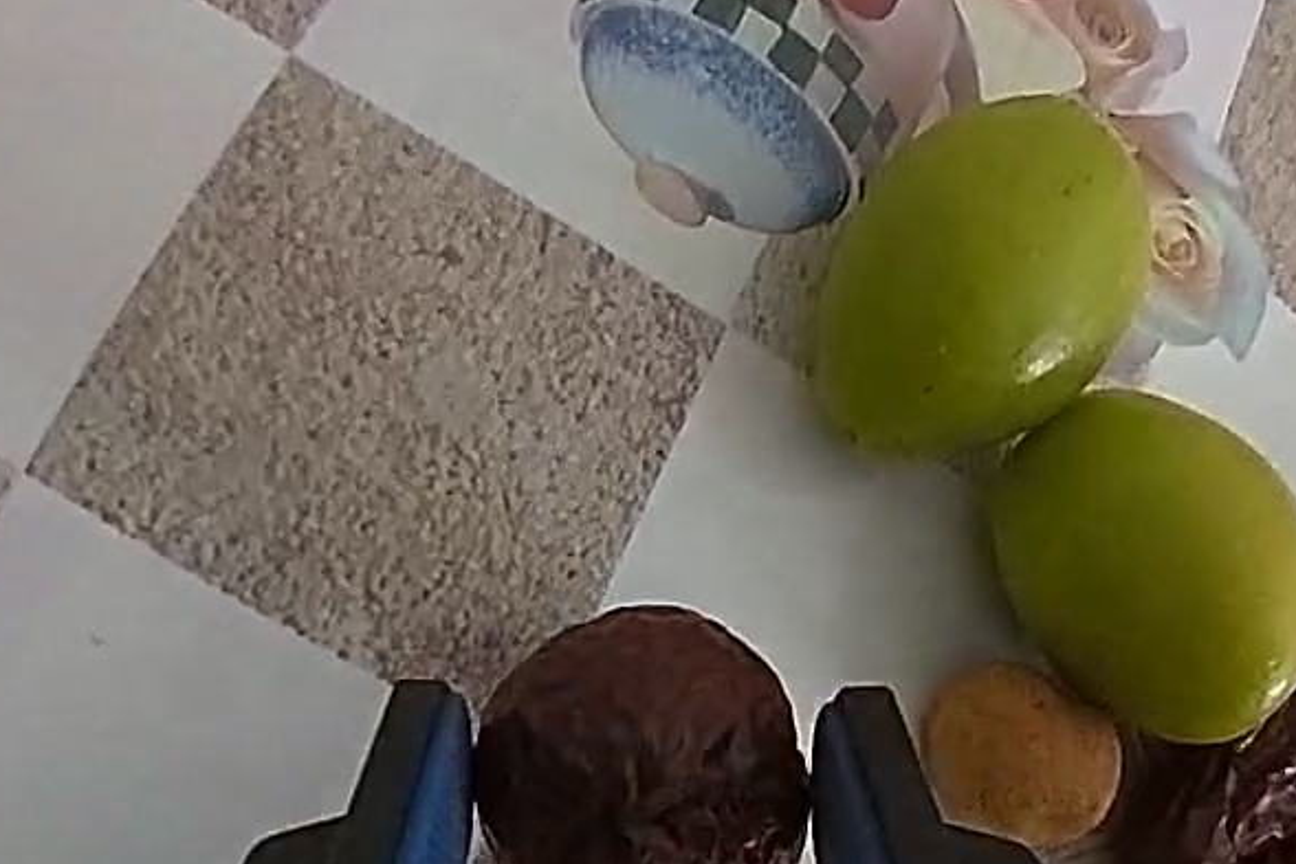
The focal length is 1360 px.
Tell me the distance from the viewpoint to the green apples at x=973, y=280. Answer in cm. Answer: The distance from the camera to the green apples at x=973, y=280 is 15.6 cm.
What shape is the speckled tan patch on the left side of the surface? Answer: Square
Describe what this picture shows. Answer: A gripper with black and blue jaws is around a dark brown round object, with two smooth green fruit-like objects and a small orange-brown item nearby on a surface printed with squares, roses and a cup-like design.
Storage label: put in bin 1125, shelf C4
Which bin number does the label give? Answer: 1125
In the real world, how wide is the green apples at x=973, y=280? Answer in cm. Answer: Width-wise, the green apples at x=973, y=280 comes in at 3.8 cm.
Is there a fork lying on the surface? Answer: No, there isn't.
